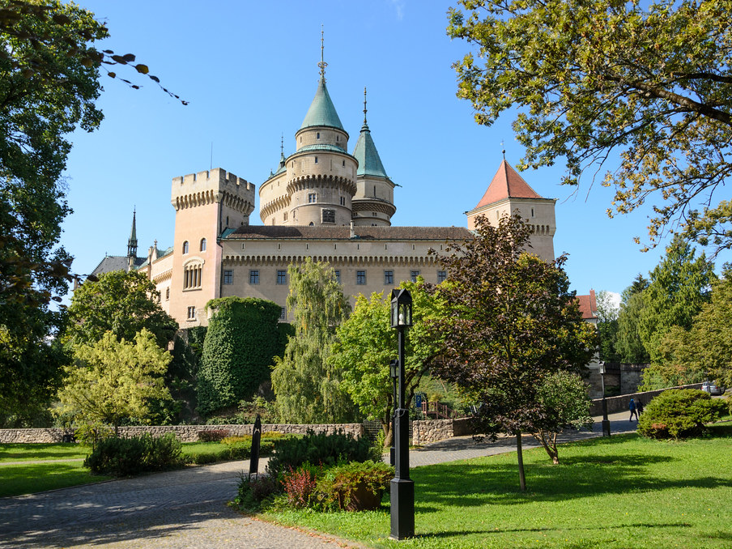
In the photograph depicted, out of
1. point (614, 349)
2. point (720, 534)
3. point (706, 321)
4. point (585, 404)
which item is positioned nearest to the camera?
point (720, 534)

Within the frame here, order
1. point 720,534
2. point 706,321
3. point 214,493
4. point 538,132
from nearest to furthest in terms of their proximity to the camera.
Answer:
point 720,534
point 538,132
point 214,493
point 706,321

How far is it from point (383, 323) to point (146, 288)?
1140 inches

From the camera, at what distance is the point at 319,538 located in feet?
30.4

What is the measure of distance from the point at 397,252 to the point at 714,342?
29.6 metres

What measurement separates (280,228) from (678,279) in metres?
36.8

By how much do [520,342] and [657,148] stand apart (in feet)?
16.4

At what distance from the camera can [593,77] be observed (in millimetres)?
8909

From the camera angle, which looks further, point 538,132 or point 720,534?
point 538,132

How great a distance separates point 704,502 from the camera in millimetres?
11137

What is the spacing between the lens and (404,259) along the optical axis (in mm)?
50717

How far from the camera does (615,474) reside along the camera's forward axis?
15.1m

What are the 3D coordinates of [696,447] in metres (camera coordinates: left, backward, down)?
(-11.31, -19.62, 5.91)

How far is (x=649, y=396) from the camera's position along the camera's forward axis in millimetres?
41016

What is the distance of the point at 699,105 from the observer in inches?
343

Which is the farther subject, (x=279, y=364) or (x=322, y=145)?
(x=322, y=145)

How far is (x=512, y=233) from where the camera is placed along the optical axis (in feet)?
47.0

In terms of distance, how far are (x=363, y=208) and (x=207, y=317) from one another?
2404 cm

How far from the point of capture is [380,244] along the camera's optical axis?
5046 cm

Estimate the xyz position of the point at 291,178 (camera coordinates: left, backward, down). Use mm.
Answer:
(7540, -57637, -9753)

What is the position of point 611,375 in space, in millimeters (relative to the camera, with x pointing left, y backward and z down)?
(-24615, -57368, 10100)

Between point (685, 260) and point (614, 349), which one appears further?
point (614, 349)

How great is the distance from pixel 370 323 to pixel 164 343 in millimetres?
24285
